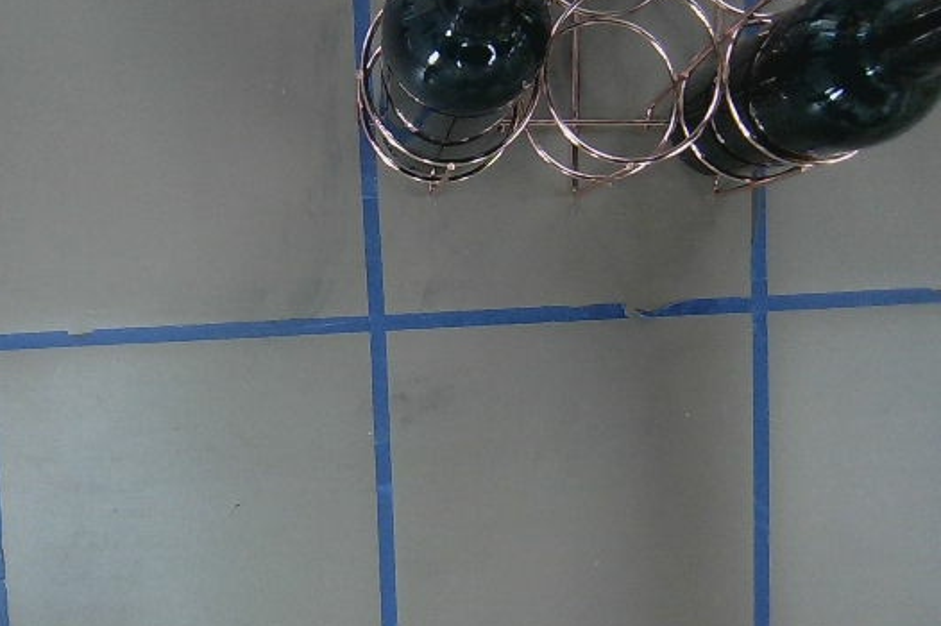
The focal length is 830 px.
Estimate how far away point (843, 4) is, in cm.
34.2
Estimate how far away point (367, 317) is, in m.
0.51
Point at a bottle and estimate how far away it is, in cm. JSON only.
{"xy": [839, 74], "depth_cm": 33.7}
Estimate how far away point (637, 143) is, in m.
0.51
